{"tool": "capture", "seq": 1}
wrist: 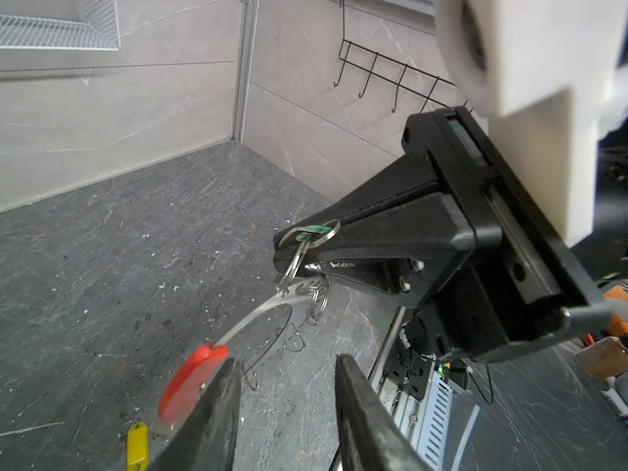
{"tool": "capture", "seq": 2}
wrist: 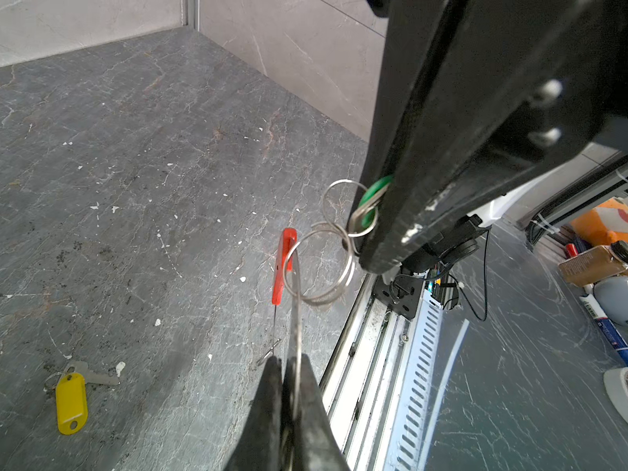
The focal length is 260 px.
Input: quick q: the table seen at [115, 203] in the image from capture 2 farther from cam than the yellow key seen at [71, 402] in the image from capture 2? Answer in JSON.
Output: {"result": true}
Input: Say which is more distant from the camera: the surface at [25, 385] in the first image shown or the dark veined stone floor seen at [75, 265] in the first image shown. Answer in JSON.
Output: {"result": "dark veined stone floor seen at [75, 265] in the first image shown"}
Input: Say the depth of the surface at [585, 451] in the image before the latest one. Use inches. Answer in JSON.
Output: {"result_in": 19.8}
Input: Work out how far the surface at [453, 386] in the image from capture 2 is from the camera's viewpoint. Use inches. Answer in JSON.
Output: {"result_in": 15.5}
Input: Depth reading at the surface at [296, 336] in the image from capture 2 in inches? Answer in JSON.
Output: {"result_in": 3.8}
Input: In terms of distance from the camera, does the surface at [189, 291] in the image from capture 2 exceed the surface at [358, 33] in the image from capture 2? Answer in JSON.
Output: {"result": false}
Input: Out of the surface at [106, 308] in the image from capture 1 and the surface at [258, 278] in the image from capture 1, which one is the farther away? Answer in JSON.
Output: {"result": "surface at [258, 278] in the image from capture 1"}
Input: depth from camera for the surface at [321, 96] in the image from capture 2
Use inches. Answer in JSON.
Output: {"result_in": 27.6}
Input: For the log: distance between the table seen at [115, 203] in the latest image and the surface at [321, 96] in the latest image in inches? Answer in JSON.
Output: {"result_in": 21.9}
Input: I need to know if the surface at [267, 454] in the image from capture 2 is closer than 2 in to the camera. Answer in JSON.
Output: {"result": false}
